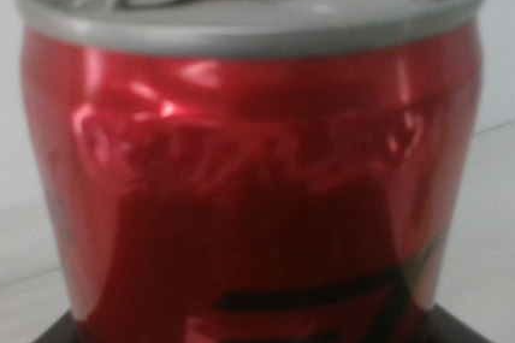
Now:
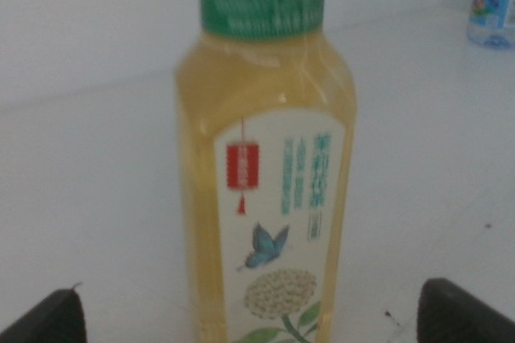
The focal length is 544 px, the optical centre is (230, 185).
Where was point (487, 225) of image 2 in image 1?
out of view
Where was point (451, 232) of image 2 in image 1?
out of view
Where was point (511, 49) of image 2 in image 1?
out of view
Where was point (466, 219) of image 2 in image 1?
out of view
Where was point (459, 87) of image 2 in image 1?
out of view
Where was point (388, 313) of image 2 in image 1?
out of view
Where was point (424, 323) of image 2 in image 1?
on the gripper
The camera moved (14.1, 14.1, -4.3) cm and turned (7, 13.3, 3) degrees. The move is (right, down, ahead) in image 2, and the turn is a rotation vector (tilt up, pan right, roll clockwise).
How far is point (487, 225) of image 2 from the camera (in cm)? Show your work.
In image 1: out of view, so can't triangulate
Depth by eye ≈ 32.8 cm
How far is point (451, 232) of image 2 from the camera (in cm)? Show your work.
In image 1: out of view, so can't triangulate
Depth by eye ≈ 32.2 cm
